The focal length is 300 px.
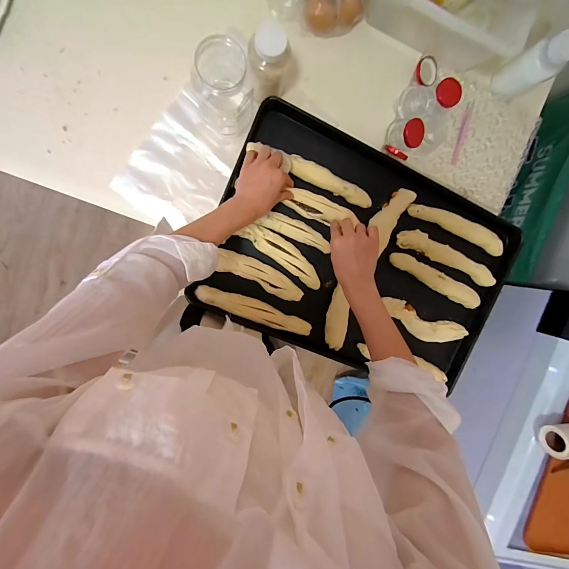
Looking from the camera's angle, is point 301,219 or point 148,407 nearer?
point 148,407

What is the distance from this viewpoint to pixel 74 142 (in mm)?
513

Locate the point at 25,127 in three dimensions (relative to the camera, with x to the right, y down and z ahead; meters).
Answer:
(-0.436, -0.264, 0.496)

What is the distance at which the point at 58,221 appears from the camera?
1.24 meters

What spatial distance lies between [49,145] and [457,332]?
0.84m

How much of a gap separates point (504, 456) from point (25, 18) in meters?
1.25

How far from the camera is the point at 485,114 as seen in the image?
0.61 metres

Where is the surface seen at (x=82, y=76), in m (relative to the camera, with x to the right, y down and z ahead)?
(-0.341, -0.352, 0.499)

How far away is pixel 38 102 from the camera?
0.49 metres

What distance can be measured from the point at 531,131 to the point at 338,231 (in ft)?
1.65

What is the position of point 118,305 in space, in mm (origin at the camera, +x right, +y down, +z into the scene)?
(-153, 19, 273)

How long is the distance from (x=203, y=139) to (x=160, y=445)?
517 millimetres

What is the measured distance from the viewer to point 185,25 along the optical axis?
1.664 ft

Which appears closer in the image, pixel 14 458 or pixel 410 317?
pixel 14 458

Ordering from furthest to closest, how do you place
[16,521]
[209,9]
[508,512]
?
[508,512]
[209,9]
[16,521]

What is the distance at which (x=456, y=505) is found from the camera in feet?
0.88

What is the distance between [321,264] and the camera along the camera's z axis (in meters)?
0.58

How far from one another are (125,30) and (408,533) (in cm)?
77.6

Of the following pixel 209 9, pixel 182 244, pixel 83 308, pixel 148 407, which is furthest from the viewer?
pixel 209 9

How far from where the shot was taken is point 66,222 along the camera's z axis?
4.073 ft

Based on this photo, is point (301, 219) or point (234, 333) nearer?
point (234, 333)

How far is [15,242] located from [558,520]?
2029 millimetres

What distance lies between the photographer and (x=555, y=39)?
1.608 feet
